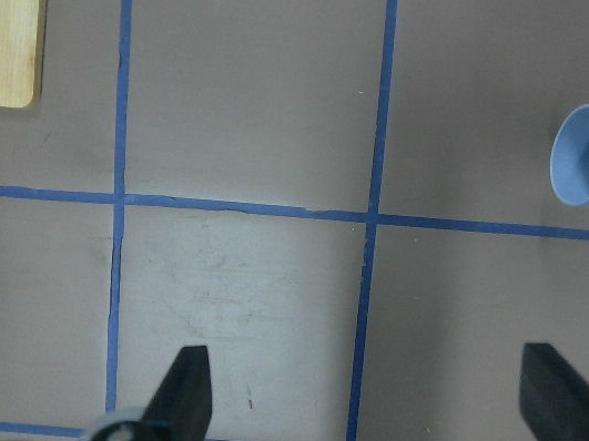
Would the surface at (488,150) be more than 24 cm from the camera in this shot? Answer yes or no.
yes
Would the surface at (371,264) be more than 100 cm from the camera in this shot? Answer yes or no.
no
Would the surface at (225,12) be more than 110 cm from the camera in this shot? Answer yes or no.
no
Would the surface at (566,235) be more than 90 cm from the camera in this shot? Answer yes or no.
no
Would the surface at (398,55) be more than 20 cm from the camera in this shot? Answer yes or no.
yes
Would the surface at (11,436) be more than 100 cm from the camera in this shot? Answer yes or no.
no
